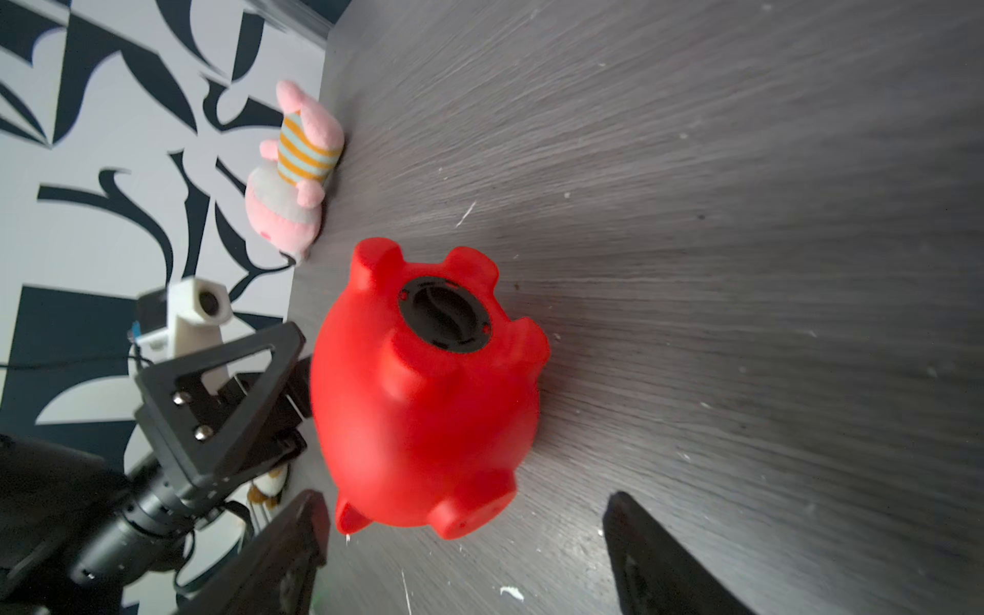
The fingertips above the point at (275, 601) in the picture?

Yes

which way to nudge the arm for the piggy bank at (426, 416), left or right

Left

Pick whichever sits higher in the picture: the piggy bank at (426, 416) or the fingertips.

The piggy bank at (426, 416)

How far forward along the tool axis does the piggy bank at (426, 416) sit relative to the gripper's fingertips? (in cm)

2.5 centimetres

